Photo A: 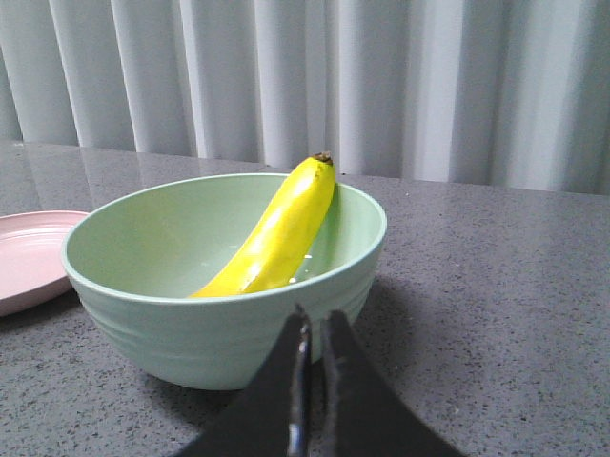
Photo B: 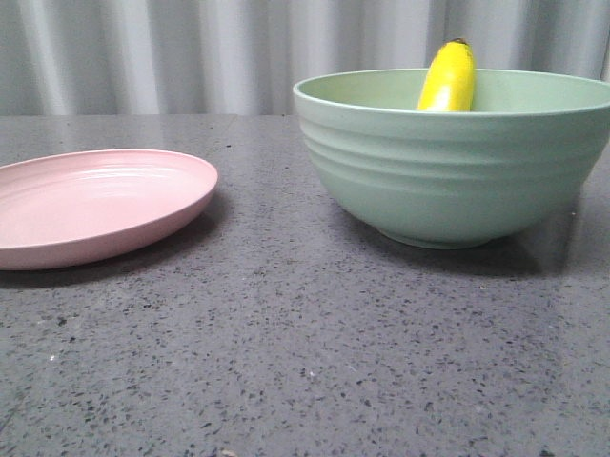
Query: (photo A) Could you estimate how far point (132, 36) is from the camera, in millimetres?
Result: 791
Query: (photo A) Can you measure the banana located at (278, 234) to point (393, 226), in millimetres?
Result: 217
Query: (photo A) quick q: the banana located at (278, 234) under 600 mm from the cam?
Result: Yes
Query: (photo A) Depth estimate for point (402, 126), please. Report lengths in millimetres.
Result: 688
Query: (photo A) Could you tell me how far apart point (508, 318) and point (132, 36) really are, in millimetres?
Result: 733
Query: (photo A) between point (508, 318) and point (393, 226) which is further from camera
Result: point (393, 226)
